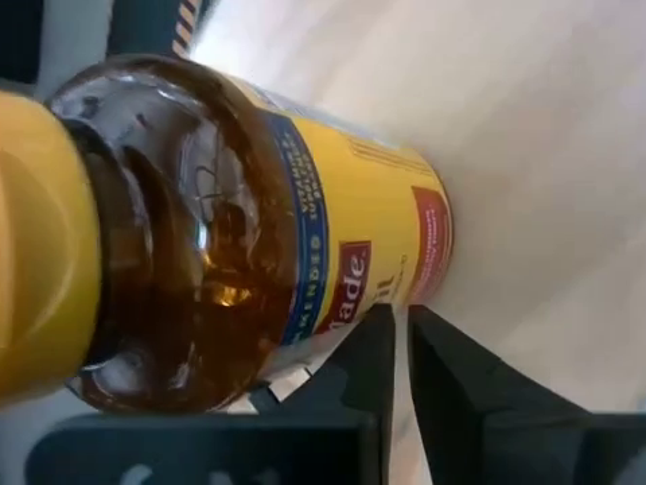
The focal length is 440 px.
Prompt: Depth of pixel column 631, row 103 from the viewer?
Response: approx. 11.1 cm

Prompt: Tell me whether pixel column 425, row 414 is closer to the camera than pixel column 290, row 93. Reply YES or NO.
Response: YES

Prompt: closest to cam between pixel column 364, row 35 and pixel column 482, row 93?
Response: pixel column 482, row 93

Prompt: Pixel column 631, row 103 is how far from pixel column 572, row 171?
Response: approx. 2.3 cm

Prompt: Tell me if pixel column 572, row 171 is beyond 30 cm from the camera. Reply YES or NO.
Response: NO

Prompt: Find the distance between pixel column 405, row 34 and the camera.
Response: approx. 14.9 cm

